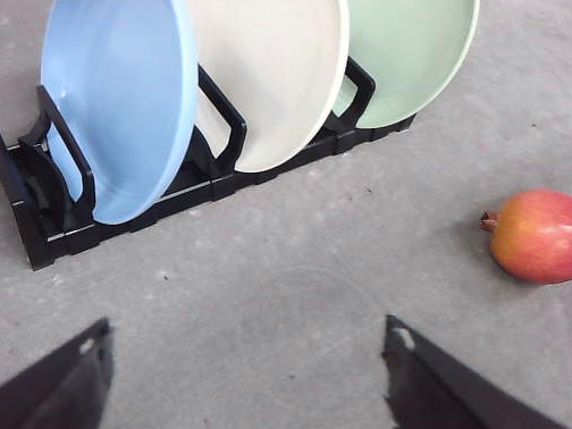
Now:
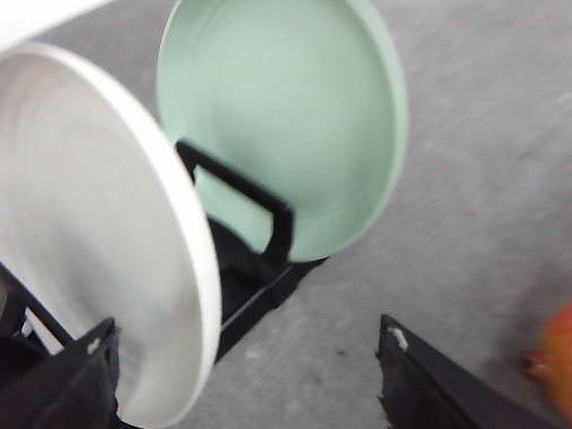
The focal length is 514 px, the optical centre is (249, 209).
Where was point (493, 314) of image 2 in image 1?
[473, 202]
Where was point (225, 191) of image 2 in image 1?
hidden
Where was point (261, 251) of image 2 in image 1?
[341, 114]
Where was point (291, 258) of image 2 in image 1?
[357, 125]
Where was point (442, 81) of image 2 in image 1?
[497, 59]
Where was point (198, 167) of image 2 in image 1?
hidden
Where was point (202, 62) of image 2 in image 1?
out of view
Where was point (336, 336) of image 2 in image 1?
[369, 181]
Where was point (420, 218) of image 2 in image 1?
[447, 137]
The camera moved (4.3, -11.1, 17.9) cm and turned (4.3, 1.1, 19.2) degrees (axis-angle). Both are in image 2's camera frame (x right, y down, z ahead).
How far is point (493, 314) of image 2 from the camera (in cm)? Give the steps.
In image 1: (473, 202)
Lens distortion: small
Corrected for the turn = (473, 202) rotated by (-4.3, -1.1, -19.2) degrees = (453, 169)
Disparity in y = 169 - 314 = -145 px
Pixels from centre = 169 - 209 = -40 px
Depth = (focal length * move down - pixels from centre * move ahead) / disparity = (514 * (-11.1) - (-40) * 17.9) / (-145) = (-5705.4 - (-716)) / (-145) = -4989.4 / (-145) = 34.4 cm
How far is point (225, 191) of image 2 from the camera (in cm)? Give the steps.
In image 1: hidden, so can't triangulate
Depth by eye ≈ 38.1 cm
